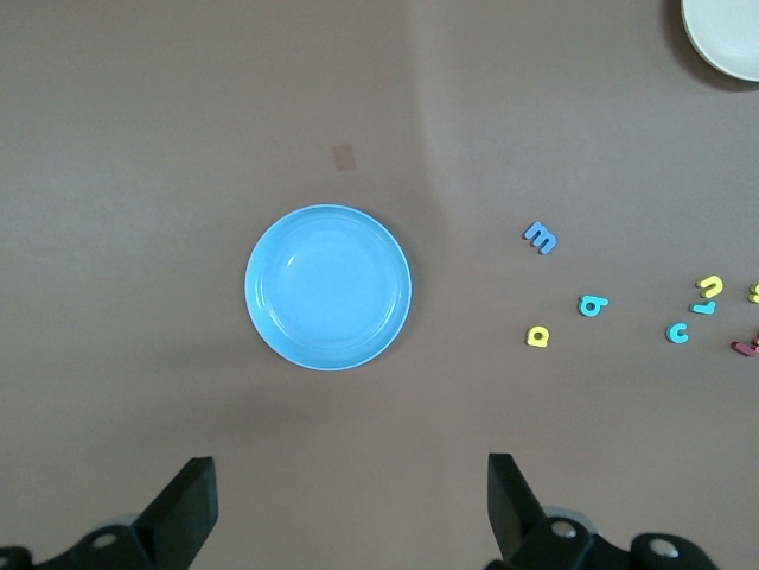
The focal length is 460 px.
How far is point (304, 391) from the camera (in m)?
0.58
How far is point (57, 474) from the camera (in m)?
0.60
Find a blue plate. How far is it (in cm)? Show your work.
Position in the image: (327, 276)
Opposite edges: (327, 204), (327, 369)
Apparent span = 369 - 204 = 165 px
Physical span ≈ 19.8 cm
Distance from the camera = focal length × physical span / apparent span = 460 × 19.8 / 165 = 55.2 cm
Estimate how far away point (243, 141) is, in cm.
55.4
